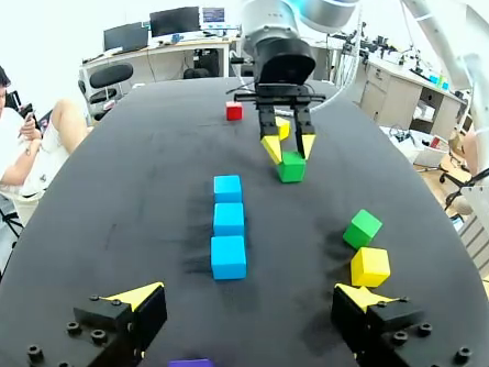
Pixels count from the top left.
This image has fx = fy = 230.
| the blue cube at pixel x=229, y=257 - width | 3.0 cm |
